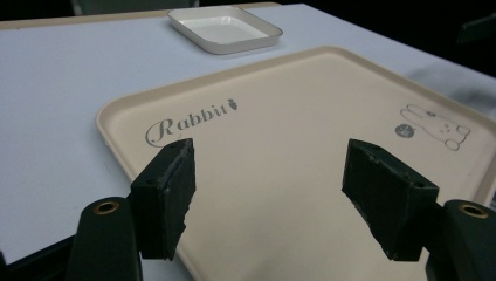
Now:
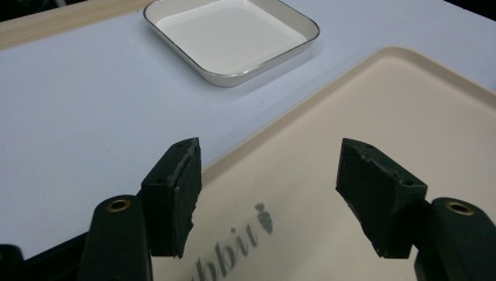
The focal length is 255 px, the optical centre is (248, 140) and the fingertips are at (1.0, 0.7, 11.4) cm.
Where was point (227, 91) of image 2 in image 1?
[218, 56]
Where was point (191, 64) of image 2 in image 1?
[195, 40]
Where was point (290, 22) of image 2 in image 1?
[262, 29]
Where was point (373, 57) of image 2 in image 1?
[317, 50]
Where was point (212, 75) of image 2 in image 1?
[209, 43]
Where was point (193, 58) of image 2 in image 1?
[197, 34]
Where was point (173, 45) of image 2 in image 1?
[185, 29]
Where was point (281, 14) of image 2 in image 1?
[257, 23]
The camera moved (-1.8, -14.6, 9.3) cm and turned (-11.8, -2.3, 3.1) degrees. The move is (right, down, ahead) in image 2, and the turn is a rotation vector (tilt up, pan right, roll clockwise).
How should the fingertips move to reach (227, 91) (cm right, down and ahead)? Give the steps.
Match in image 1: (218, 56)
Lens distortion: small
With the camera's turn undone = (218, 56) rotated by (11.8, 2.3, -3.1) degrees = (220, -5)
Shift in y = -5 − 91 = -96 px
Pixels from centre = -5 − 140 = -145 px
Depth = (focal length × move down − pixels from centre × move ahead) / shift = (255 × (-14.6) − (-145) × 9.3) / (-96) = (-3723 − (-1348.5)) / (-96) = -2374.5 / (-96) = 24.7 cm
Right of the camera = (x − centre x) × depth / focal length = (227 − 248) × 24.7 / 255 = -2.0 cm
Down from the camera = (y − centre y) × depth / focal length = (91 − 140) × 24.7 / 255 = -4.7 cm
From the fingertips = (right, down, depth) − fingertips = (-2.0, -4.7, 24.7) − (1.0, 0.7, 11.4) = (-3.0, -5.4, 13.3) cm
Would closing now pinch that exact spot? no
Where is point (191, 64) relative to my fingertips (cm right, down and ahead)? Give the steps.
Match in image 1: (195, 40)
Lens distortion: small
With the camera's turn undone = (195, 40) rotated by (11.8, 2.3, -3.1) degrees = (193, -22)
Shift in y = -22 − 64 = -86 px
Pixels from centre = -22 − 140 = -162 px
Depth = (focal length × move down − pixels from centre × move ahead) / shift = (255 × (-14.6) − (-162) × 9.3) / (-86) = (-3723 − (-1506.6)) / (-86) = -2216.4 / (-86) = 25.8 cm
Right of the camera = (x − centre x) × depth / focal length = (191 − 248) × 25.8 / 255 = -5.8 cm
Down from the camera = (y − centre y) × depth / focal length = (64 − 140) × 25.8 / 255 = -7.7 cm
From the fingertips = (right, down, depth) − fingertips = (-5.8, -7.7, 25.8) − (1.0, 0.7, 11.4) = (-6.8, -8.4, 14.4) cm
Would closing now pinch that exact spot? no
